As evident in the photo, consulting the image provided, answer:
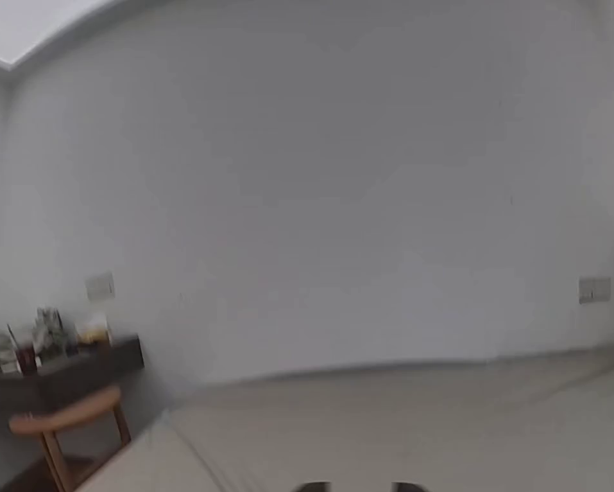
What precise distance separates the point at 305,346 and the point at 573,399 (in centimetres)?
99.4

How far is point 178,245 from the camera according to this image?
1513mm

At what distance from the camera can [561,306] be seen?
1.250 meters

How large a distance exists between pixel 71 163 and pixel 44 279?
0.603 m

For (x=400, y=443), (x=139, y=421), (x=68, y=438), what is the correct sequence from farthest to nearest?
(x=139, y=421) > (x=68, y=438) > (x=400, y=443)

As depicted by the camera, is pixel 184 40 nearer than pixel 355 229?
No

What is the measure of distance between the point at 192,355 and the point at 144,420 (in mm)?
459

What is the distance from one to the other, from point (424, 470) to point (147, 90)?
1.831 metres

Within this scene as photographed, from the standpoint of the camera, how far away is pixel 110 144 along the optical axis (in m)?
1.589

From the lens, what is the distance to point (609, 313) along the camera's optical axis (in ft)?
3.954

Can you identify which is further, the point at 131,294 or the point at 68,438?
the point at 131,294

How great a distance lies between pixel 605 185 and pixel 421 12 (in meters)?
1.096

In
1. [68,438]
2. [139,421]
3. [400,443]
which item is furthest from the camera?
[139,421]

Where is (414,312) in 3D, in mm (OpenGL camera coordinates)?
(416, -251, -1350)

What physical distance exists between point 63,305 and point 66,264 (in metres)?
0.203

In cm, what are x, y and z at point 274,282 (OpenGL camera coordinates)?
(-13.0, -14.0, -144.1)

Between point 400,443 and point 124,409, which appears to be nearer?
point 400,443

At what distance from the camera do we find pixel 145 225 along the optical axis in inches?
60.69

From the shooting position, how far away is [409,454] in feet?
2.300

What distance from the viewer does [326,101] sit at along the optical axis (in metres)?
1.433

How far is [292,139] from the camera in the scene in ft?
4.754

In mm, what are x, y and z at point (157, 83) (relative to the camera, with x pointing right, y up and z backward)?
(-704, 783, -1560)

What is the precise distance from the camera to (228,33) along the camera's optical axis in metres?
1.515
